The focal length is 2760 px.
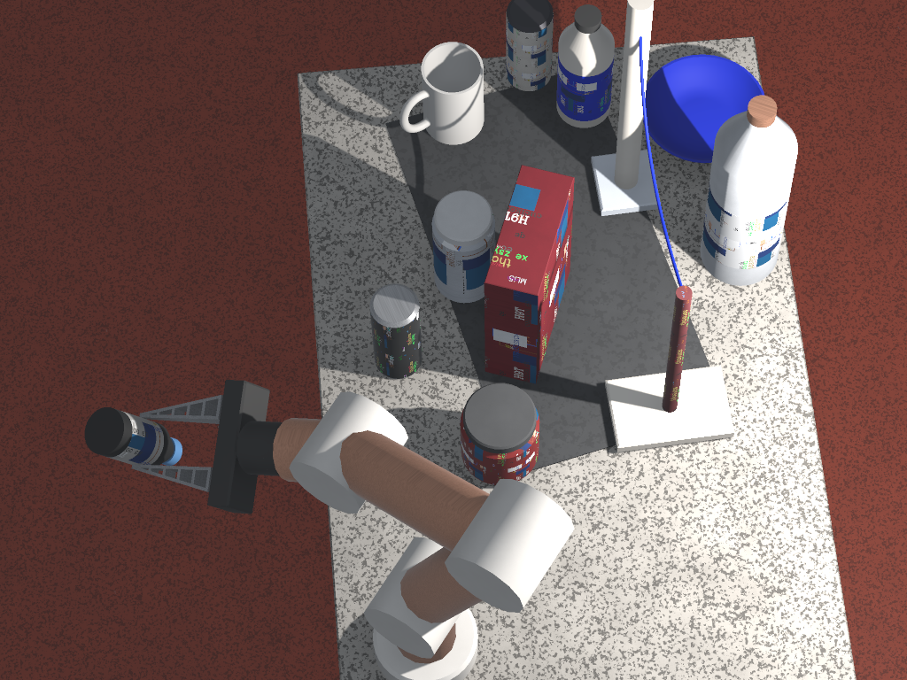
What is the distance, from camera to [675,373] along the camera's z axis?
292.5 centimetres

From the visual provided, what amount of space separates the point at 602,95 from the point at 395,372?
40.6 centimetres

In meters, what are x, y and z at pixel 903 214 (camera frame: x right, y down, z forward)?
(0.641, -0.178, 3.925)

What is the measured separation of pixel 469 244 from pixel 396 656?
0.450 meters

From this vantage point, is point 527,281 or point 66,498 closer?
point 527,281

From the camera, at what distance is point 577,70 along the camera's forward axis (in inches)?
121.52

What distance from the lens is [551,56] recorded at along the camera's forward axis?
317.9 cm

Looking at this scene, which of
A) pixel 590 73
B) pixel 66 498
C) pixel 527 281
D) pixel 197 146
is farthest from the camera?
pixel 197 146

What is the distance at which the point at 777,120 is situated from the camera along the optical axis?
2870 millimetres

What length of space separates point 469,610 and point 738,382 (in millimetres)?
409

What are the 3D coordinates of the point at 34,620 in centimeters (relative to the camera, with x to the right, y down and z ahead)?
(-55.8, 37.3, 367.0)

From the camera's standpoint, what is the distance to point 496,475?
2.966 metres

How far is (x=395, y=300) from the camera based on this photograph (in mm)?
2948

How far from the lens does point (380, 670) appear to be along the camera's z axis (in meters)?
2.903

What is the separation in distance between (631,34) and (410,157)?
0.414 metres

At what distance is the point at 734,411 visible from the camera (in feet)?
9.947

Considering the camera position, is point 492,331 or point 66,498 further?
point 66,498
